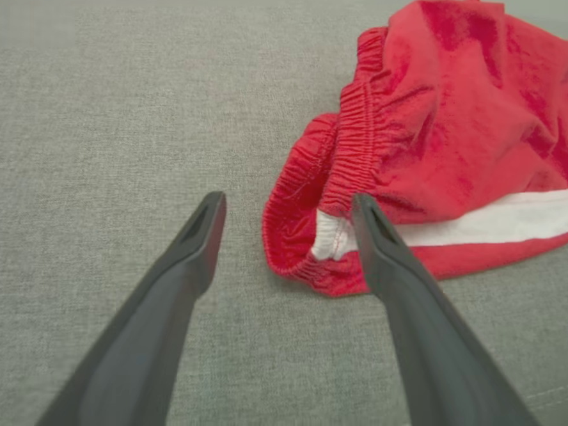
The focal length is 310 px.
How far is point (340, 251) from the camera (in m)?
0.140
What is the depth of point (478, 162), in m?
0.170
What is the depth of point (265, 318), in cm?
14.5
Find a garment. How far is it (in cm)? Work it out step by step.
Position in the image: (474, 134)
Endpoints: (358, 41), (507, 263)
Span in the image = sqrt((507 - 358)^2 + (263 - 41)^2) = 267 px
Physical span ≈ 15.4 cm
Depth = focal length * physical span / span in the image = 310 * 15.4 / 267 = 17.9 cm
